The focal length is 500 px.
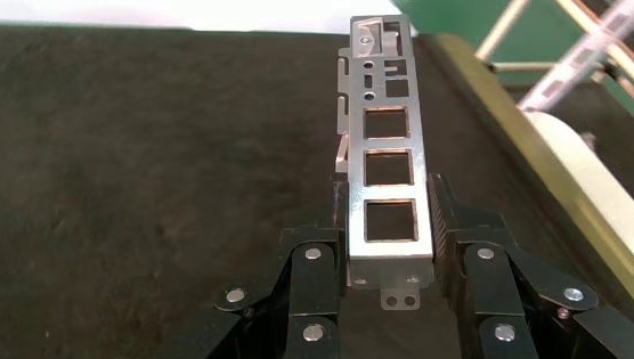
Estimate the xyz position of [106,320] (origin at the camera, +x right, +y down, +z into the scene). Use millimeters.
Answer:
(-93, 63, 227)

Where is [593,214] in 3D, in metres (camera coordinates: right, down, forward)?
(0.233, 0.030, 0.398)

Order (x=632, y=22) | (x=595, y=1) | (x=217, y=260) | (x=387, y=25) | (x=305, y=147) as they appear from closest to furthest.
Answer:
(x=387, y=25) → (x=217, y=260) → (x=305, y=147) → (x=632, y=22) → (x=595, y=1)

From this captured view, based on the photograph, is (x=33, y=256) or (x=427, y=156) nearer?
(x=33, y=256)

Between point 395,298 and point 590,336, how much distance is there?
6.9 centimetres

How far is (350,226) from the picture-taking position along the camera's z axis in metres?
0.150

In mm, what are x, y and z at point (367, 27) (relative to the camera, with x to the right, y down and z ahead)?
(21, -63, 205)

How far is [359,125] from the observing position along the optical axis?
17.3cm

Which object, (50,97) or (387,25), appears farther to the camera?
(50,97)

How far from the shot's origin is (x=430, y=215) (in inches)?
5.98

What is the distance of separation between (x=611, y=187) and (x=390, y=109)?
449 millimetres

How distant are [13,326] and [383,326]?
180mm

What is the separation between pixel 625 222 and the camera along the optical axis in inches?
19.21

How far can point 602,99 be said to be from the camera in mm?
1435

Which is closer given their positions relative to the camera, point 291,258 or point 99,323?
point 291,258

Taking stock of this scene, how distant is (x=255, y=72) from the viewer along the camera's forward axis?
0.365 meters

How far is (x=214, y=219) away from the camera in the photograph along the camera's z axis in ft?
0.914

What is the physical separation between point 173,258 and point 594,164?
1.547 ft

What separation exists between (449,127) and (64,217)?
0.946 ft

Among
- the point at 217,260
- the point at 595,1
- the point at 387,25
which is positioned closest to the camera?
the point at 387,25

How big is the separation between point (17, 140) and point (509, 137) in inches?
13.92

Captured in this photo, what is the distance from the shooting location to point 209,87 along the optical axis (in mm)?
339

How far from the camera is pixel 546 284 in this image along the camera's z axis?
10.7 cm
